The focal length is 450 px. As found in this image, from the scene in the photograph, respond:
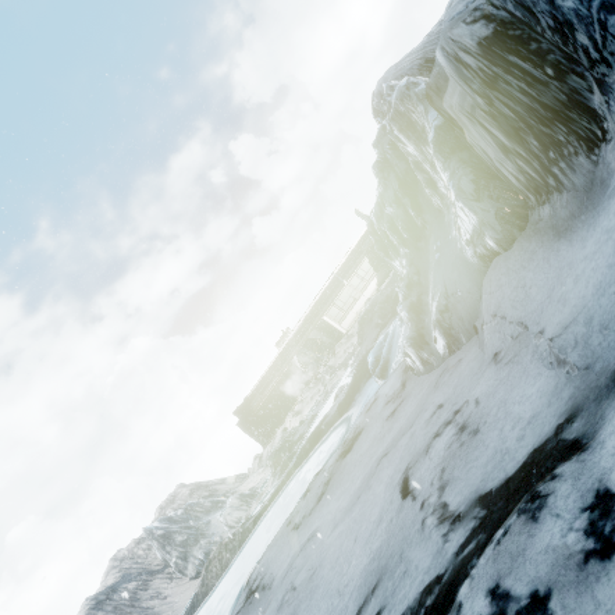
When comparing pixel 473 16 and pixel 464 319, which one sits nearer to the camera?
pixel 473 16

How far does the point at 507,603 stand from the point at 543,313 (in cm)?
395

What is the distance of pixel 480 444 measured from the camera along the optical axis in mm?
5089

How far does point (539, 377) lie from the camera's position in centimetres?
500

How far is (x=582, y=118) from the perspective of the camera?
5187mm

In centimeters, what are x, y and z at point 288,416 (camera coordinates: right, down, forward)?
(-169, 962, 3964)

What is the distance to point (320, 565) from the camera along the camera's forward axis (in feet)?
25.6

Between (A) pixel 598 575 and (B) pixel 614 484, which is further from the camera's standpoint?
(B) pixel 614 484

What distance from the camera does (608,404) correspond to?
3292 mm

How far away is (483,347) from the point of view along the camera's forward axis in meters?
7.38

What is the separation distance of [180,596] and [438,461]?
29.1 m

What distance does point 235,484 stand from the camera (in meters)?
39.6

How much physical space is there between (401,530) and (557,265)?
12.7 feet

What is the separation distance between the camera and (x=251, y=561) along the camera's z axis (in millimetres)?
17927

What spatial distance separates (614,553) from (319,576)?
6.25 meters

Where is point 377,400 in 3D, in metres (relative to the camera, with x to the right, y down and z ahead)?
(1.87, 2.46, 12.09)

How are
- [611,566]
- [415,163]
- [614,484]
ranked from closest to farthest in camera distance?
[611,566], [614,484], [415,163]

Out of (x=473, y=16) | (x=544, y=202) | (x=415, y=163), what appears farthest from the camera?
(x=415, y=163)

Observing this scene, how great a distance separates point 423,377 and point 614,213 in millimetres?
6034

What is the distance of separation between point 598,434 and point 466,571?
129 cm

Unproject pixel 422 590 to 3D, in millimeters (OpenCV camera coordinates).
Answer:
(957, 2365, 3827)

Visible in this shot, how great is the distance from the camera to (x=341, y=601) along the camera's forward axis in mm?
6030

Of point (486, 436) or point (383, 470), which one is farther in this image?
point (383, 470)
